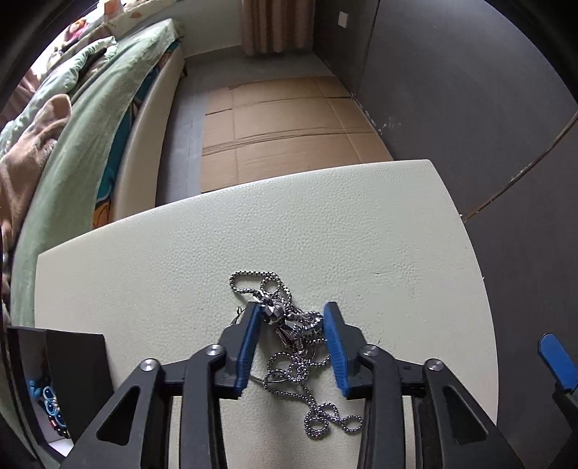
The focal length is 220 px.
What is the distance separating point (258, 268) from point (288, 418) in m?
0.095

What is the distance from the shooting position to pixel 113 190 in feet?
1.150

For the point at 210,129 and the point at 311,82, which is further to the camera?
the point at 311,82

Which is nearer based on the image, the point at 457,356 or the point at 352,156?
the point at 457,356

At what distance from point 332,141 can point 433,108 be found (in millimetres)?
387

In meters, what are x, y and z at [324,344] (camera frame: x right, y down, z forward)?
(0.019, 0.054, 0.119)

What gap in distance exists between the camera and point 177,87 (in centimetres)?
88.7

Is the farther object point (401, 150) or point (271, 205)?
point (401, 150)

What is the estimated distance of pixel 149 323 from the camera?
0.120 metres

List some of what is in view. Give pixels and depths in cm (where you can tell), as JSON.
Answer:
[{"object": "silver chain", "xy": [296, 346]}, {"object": "pale table", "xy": [360, 223], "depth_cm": 14.2}, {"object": "black box", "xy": [72, 375]}, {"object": "dark wall", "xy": [469, 90]}, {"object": "bed", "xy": [90, 119]}]

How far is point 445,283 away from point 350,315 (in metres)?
0.075

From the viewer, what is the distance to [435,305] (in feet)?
0.406

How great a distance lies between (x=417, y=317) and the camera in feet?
0.401

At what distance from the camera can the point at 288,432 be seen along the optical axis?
0.102m

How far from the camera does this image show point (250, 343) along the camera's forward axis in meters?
0.087

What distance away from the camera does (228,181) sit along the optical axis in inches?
26.39

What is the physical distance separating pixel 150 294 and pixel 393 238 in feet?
0.554

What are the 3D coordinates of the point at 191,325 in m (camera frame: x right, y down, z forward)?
(-0.061, 0.046, 0.122)
